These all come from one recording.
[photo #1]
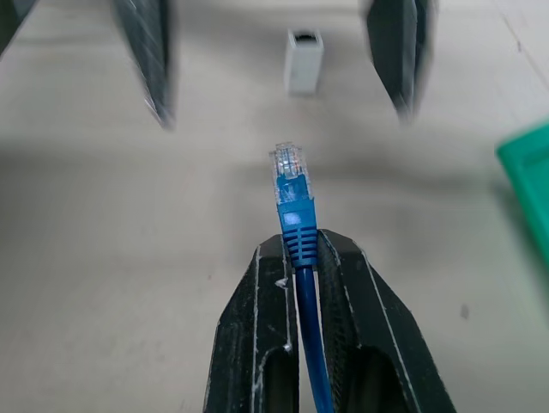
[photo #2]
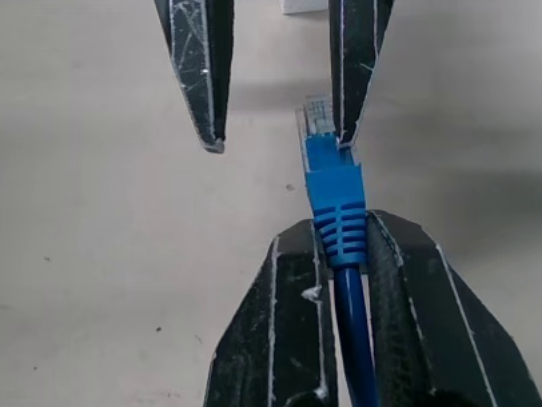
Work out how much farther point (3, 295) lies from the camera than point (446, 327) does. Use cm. 8.3
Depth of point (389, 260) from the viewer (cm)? 8.0
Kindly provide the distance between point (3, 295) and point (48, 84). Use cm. 7.6
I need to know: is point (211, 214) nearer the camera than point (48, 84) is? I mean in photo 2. yes
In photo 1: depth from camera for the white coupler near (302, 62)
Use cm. 19.5
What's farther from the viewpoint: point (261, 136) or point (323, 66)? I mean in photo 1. point (323, 66)
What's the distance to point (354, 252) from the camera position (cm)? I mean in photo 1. 7.9
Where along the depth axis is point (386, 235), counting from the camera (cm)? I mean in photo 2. 8.5
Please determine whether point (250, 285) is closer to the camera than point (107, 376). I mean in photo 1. yes
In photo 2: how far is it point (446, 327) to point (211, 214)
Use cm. 10.3
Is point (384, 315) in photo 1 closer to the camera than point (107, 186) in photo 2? yes
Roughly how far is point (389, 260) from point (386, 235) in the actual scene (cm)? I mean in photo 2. 0.7
